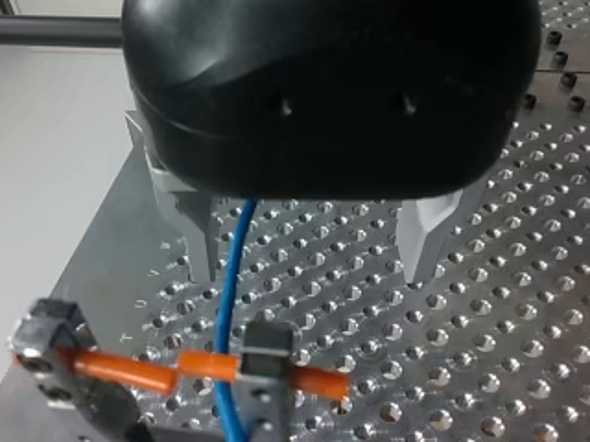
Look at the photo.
The picture puts point (325,245) at a depth of thirty centimetres.
The picture puts point (537,380) at a depth of twenty-four centimetres.
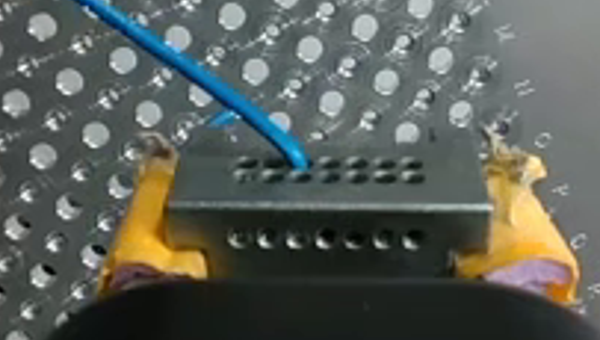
The picture puts point (394,63) at a depth of thirty-three centimetres.
The picture puts point (453,69) at a depth of thirty-three centimetres.
